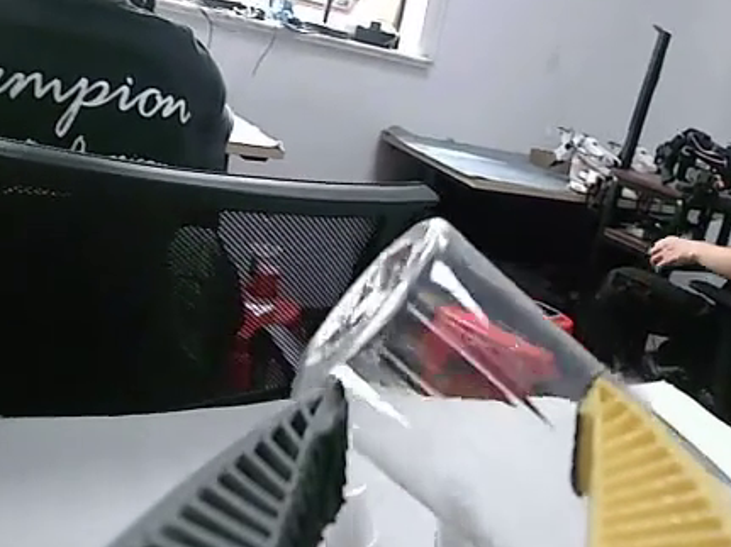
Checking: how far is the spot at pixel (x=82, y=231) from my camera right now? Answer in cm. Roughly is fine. 55 cm
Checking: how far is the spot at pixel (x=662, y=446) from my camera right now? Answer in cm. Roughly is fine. 11 cm
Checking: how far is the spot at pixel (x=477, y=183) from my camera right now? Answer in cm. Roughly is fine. 197 cm
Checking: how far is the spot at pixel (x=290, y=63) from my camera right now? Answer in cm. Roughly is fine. 237 cm
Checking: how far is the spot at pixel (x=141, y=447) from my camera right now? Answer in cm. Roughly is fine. 54 cm
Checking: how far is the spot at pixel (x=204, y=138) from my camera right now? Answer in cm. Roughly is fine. 93 cm
